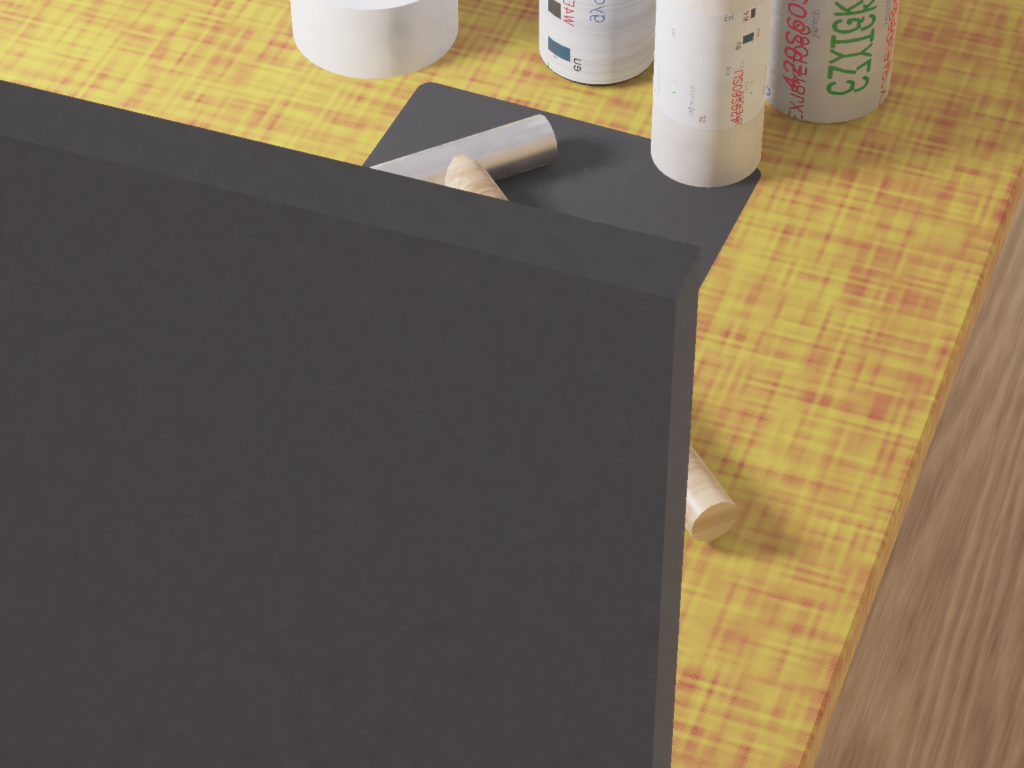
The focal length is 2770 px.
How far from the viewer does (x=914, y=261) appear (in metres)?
1.443

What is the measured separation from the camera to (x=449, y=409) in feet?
2.336

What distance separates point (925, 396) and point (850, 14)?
8.83 inches

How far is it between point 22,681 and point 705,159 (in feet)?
2.261

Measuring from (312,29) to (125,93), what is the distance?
0.362 ft

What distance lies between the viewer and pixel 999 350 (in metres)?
2.759

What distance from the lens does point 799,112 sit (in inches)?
59.71

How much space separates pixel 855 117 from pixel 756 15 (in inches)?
5.08

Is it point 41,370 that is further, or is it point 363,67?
point 363,67

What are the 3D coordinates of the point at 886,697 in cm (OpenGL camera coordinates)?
(33.1, -27.7, -244.5)

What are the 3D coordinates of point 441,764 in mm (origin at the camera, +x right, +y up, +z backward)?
(-21, -113, -819)

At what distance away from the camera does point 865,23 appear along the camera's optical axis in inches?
58.02

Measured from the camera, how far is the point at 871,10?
1469 mm

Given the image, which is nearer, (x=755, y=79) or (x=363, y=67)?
(x=755, y=79)

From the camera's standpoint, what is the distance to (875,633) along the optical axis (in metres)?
2.498

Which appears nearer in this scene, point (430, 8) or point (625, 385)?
point (625, 385)

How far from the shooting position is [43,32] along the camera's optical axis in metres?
1.586

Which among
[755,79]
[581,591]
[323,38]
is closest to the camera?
[581,591]

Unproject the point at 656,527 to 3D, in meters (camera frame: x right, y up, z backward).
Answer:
(0.037, -0.037, -0.714)

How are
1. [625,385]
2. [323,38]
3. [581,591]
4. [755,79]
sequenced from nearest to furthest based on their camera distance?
1. [625,385]
2. [581,591]
3. [755,79]
4. [323,38]

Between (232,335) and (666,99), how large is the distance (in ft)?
2.509

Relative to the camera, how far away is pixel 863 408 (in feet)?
4.482

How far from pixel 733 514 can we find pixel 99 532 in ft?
1.784
